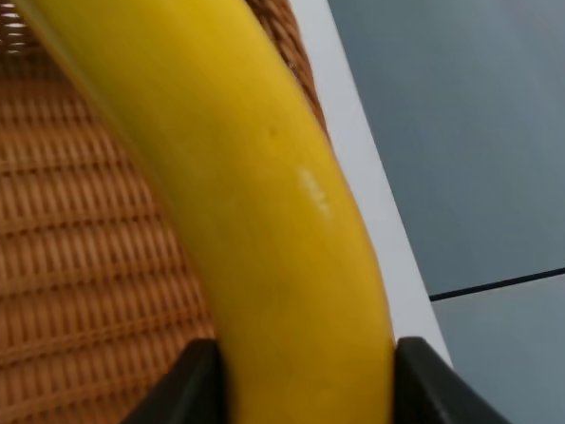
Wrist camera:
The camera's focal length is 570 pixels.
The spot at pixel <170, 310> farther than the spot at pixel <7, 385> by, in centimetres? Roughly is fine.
4

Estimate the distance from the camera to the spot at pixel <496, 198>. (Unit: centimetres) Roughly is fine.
49

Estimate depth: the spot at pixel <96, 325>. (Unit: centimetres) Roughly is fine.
25

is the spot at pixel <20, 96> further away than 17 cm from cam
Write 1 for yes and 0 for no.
1

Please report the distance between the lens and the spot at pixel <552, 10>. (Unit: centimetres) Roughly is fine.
49

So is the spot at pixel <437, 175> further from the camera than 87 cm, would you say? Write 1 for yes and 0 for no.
0

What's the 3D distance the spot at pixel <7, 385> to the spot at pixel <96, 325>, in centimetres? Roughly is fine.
4

